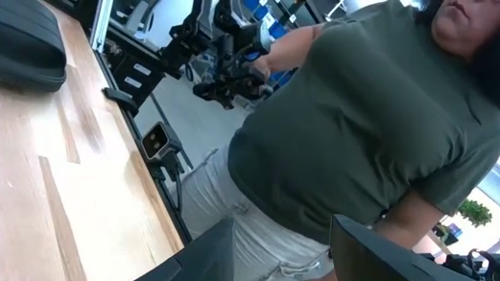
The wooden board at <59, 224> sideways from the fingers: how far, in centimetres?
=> 16.9 centimetres left
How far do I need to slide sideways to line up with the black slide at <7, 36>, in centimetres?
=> 26.7 centimetres left
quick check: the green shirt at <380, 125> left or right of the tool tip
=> right
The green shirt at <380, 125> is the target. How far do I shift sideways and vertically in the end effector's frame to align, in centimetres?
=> 18.8 centimetres right, 3.5 centimetres down
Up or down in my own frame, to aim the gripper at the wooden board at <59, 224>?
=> down
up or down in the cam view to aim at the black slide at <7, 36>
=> up
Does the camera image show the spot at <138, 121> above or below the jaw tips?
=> above
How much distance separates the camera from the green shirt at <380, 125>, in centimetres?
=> around 48.3 centimetres
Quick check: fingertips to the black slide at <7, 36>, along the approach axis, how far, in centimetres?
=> around 25.3 centimetres
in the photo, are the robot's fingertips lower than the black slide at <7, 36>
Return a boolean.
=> true
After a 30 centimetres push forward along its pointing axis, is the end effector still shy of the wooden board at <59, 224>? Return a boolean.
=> false
